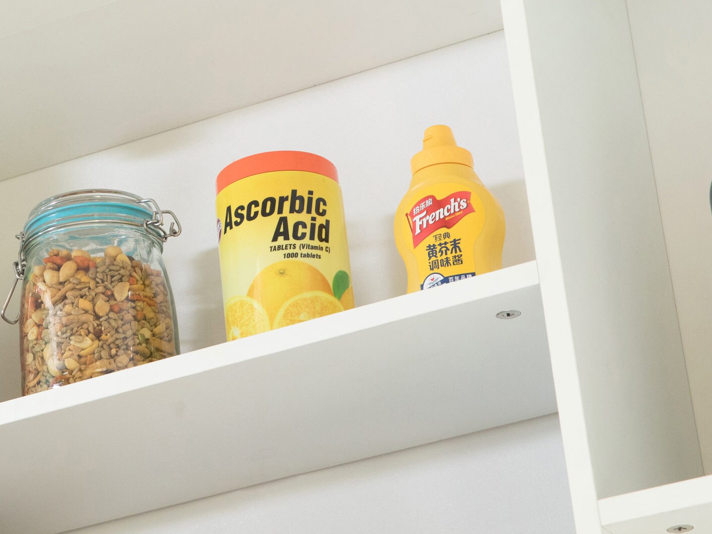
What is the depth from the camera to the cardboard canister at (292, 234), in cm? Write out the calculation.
Edge pixels: (284, 150), (284, 326)
Actual size across the view ≈ 13.7 cm
Size in pixels = 326 − 150 = 176 px
Focal length ≈ 1640 px
Depth = focal length × actual size / size in pixels = 1640 × 13.7 / 176 = 127.7 cm
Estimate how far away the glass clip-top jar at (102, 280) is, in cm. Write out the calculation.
Edge pixels: (90, 190), (90, 378)
Actual size across the view ≈ 15.3 cm
Size in pixels = 378 − 190 = 188 px
Depth = focal length × actual size / size in pixels = 1640 × 15.3 / 188 = 133.5 cm
